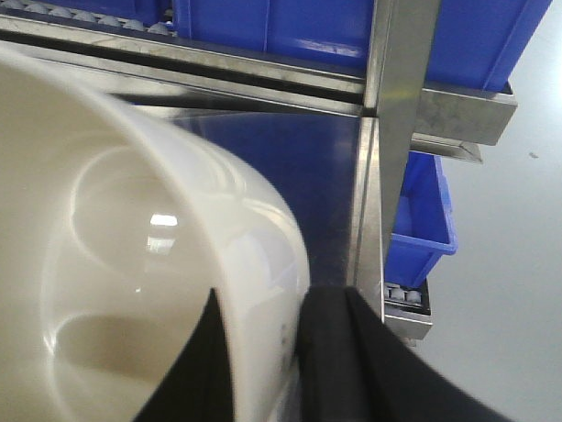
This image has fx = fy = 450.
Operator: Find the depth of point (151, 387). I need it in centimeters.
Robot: 16.3
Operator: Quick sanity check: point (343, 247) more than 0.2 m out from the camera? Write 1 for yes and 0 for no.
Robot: 1
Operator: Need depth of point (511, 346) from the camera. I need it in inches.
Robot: 43.2
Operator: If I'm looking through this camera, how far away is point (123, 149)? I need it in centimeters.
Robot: 15.5
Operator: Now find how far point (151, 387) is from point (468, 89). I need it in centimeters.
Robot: 51.1
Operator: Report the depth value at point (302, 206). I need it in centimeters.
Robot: 42.0
